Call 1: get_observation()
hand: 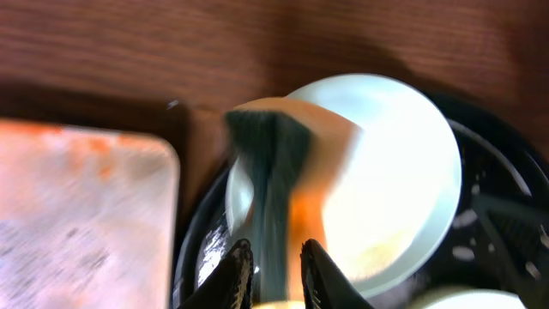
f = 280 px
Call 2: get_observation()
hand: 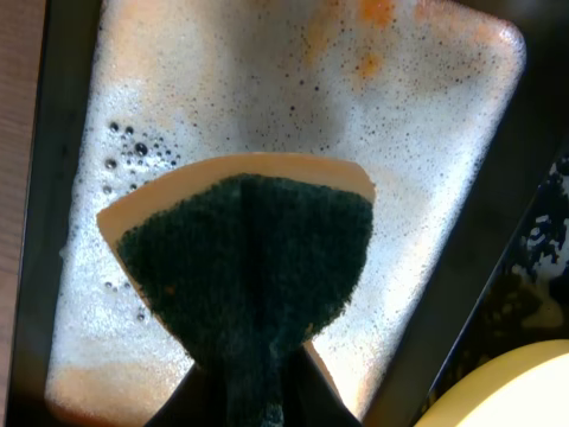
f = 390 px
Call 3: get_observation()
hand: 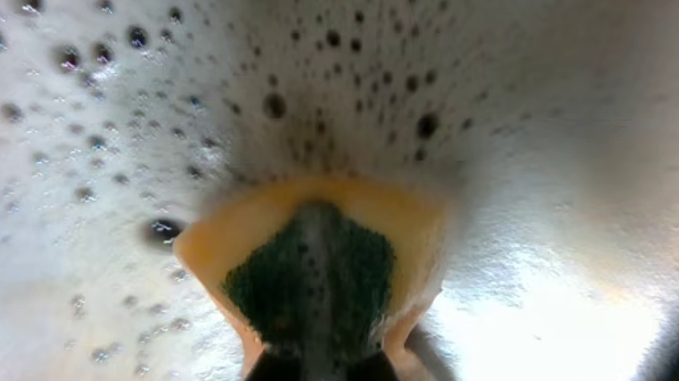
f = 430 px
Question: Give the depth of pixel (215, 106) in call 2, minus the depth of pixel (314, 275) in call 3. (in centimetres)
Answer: 8.6 centimeters

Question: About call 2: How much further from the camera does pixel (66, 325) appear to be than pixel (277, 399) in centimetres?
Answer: 11.9 centimeters

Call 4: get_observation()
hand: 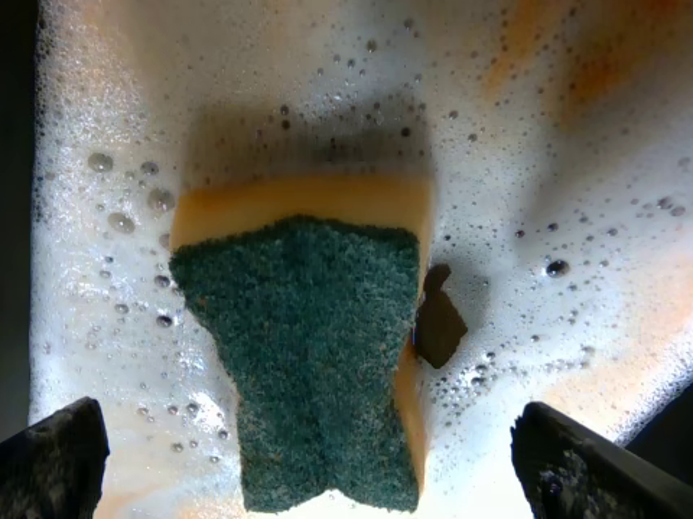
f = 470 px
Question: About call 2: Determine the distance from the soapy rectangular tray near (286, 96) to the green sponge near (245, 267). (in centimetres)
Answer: 11.3 centimeters

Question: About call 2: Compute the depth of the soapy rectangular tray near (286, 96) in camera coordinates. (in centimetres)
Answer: 16.8 centimeters

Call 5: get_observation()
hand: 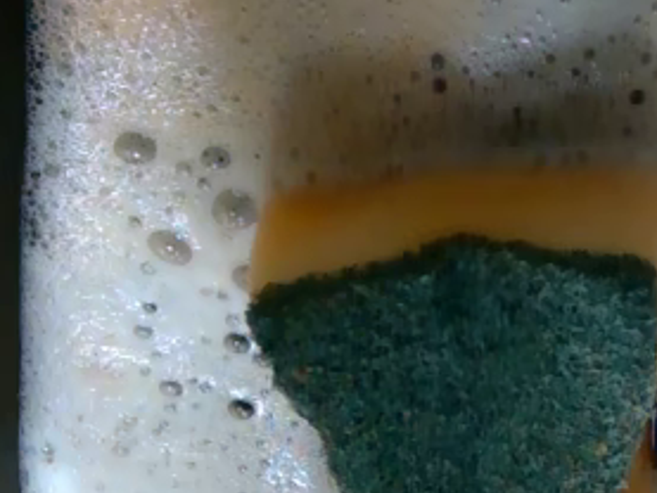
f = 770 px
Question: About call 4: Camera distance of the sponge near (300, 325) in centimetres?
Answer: 9.3 centimeters

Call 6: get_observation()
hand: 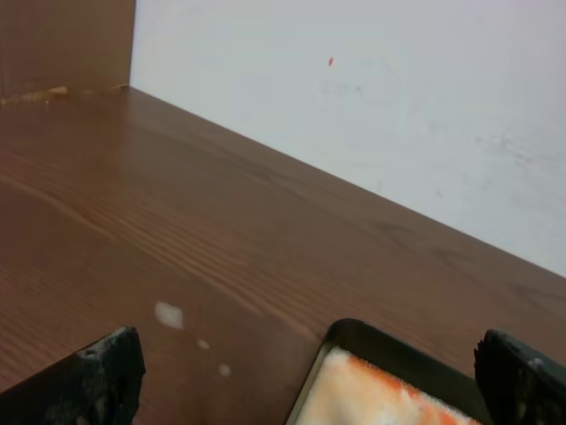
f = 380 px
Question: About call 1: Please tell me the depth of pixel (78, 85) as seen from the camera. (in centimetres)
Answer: 22.5 centimeters

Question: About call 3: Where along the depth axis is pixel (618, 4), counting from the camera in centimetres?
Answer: 7.5 centimeters

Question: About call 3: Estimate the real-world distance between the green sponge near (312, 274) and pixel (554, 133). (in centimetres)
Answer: 5.2 centimeters

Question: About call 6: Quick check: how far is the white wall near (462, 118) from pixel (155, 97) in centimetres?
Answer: 52.6 centimeters

